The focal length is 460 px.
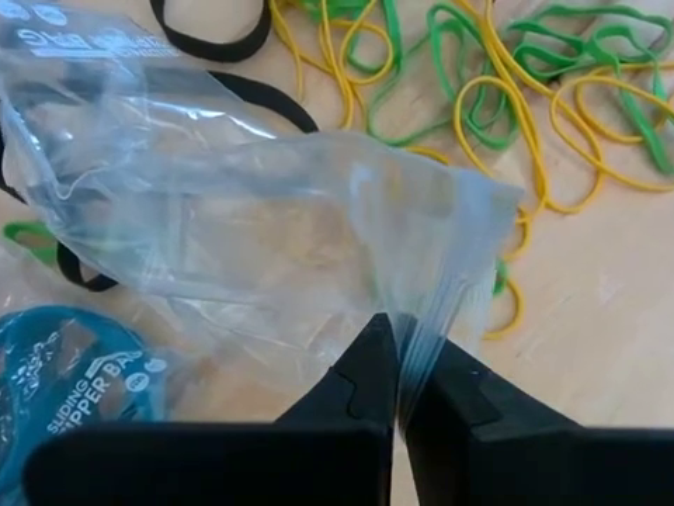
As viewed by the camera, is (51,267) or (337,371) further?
(51,267)

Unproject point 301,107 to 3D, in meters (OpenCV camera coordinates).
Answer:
(-0.017, -0.070, 0.218)

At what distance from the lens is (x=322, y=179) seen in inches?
7.79

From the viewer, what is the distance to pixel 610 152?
20.8cm

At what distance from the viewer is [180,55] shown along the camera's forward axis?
226mm

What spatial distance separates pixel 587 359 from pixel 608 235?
2.19 inches

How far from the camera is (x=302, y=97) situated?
223 millimetres

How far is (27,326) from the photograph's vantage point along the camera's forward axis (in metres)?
0.179

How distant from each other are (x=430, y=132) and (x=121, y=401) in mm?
172

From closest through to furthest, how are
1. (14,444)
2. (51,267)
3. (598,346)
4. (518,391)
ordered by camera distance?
(518,391), (14,444), (598,346), (51,267)

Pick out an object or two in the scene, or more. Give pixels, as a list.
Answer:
- clear plastic bag [239,211]

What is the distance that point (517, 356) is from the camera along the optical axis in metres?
0.191

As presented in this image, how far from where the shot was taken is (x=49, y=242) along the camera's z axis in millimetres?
212

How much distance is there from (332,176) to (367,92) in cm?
5.4

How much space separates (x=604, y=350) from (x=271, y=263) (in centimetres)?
14.6

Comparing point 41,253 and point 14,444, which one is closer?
point 14,444

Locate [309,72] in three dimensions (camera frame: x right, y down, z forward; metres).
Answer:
(-0.014, -0.090, 0.226)

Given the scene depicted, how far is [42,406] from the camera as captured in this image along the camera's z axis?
16.1 cm
